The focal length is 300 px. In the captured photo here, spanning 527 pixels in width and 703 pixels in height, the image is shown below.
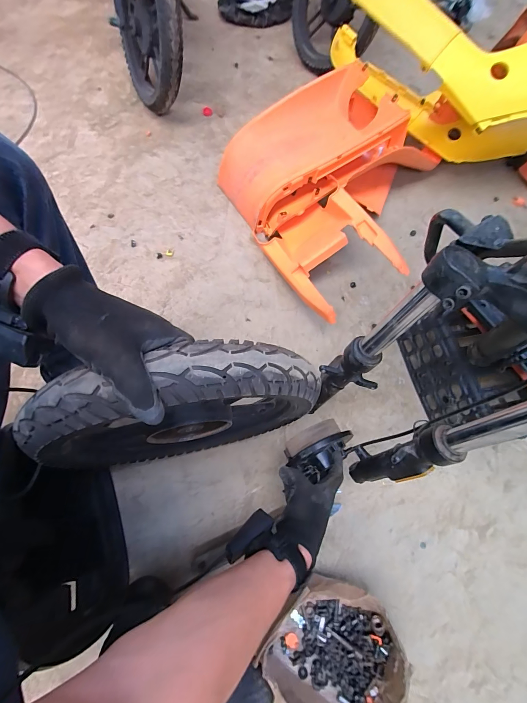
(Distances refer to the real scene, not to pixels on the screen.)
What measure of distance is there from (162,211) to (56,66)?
0.925m

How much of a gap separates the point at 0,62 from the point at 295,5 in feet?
3.899

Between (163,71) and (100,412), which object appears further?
(163,71)

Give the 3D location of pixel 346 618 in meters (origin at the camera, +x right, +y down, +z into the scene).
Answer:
(0.140, 0.448, 0.507)

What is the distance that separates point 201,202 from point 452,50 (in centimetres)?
71.1

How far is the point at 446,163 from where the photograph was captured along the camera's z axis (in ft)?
3.130

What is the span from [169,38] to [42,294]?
38.08 inches

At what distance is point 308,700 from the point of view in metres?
0.459

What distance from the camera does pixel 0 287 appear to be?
0.754 ft

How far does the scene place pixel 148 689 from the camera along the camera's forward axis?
0.209 meters

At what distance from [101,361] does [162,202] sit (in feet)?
2.613

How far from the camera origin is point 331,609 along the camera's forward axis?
1.689 ft

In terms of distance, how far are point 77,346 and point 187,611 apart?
0.818 feet

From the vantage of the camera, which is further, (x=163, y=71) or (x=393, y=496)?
(x=163, y=71)

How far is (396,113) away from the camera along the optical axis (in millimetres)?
748

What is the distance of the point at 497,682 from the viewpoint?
1.631ft

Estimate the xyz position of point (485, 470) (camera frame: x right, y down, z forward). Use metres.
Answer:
(0.459, 0.245, 0.624)

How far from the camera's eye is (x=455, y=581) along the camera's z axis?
54.5 cm

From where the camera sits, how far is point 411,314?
31.0 cm

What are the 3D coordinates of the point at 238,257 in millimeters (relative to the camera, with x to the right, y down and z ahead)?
(-67, -254, 819)

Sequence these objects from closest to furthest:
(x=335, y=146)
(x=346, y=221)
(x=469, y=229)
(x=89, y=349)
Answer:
(x=89, y=349), (x=469, y=229), (x=346, y=221), (x=335, y=146)

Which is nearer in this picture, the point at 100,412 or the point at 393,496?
the point at 100,412

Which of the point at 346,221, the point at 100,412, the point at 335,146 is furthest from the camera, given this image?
the point at 335,146
